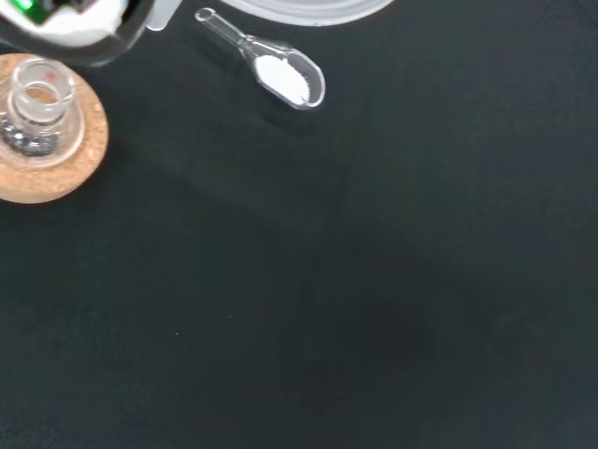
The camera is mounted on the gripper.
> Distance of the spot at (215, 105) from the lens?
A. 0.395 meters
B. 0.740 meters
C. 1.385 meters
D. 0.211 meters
A
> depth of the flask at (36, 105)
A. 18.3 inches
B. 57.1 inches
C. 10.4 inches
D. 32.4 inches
C
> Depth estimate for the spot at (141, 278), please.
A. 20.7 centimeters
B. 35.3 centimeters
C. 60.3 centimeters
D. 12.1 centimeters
B
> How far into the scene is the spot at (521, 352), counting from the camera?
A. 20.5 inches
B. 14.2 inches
A
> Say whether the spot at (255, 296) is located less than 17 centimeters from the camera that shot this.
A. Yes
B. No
B
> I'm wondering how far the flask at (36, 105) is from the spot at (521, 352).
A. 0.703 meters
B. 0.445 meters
B
